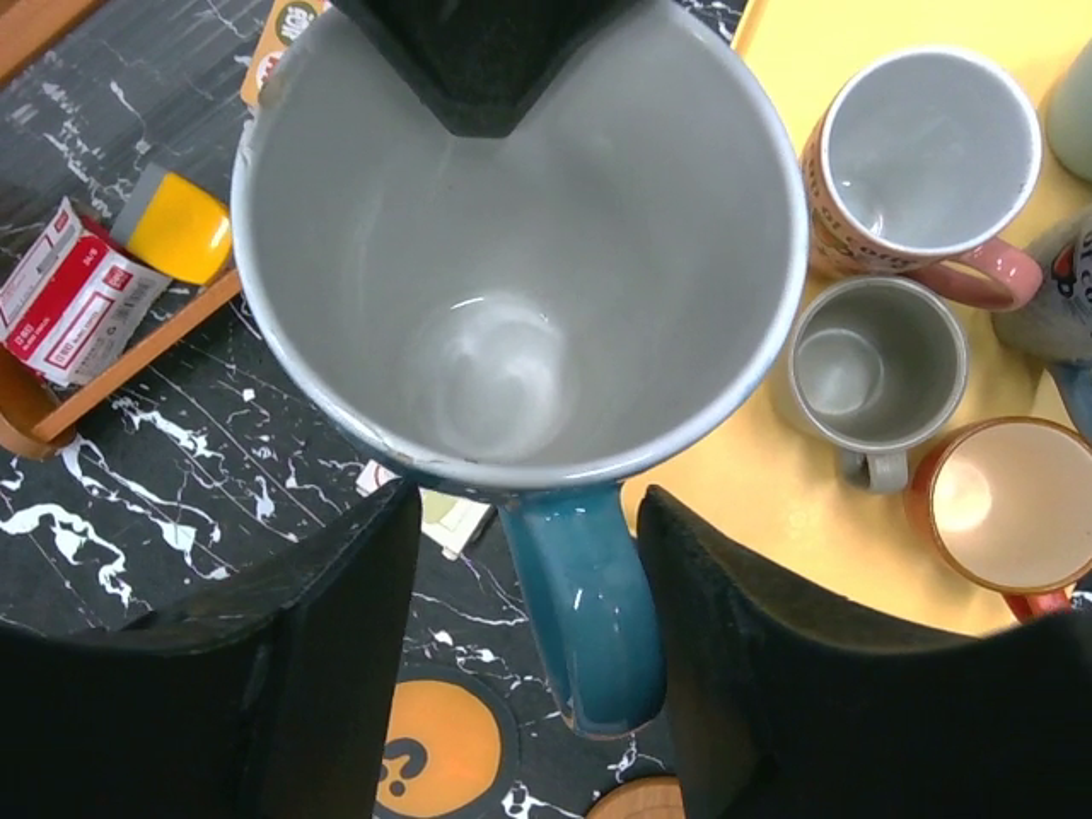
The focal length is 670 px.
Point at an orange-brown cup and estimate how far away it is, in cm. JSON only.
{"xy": [999, 493], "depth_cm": 27.7}
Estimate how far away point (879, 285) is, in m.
0.25
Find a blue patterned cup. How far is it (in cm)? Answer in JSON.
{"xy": [524, 314], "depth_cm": 15.3}
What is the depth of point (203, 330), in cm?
33.5
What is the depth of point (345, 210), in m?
0.11
